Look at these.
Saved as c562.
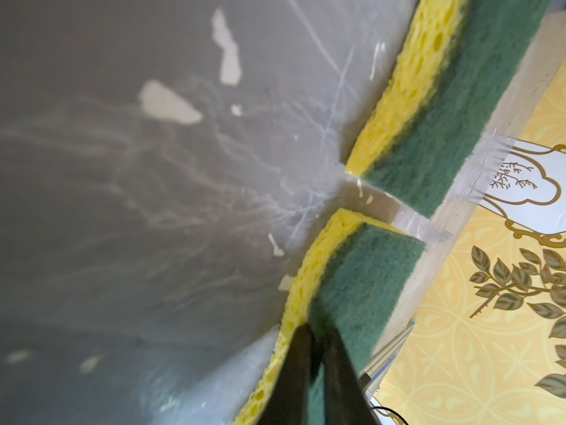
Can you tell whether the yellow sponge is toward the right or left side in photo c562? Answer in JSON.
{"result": "right"}
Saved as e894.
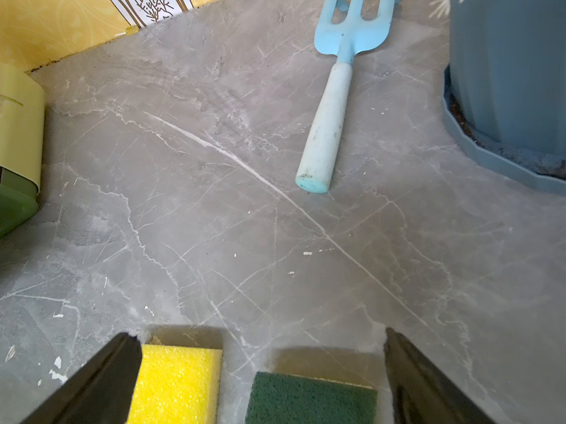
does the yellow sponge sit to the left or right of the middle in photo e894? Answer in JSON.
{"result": "left"}
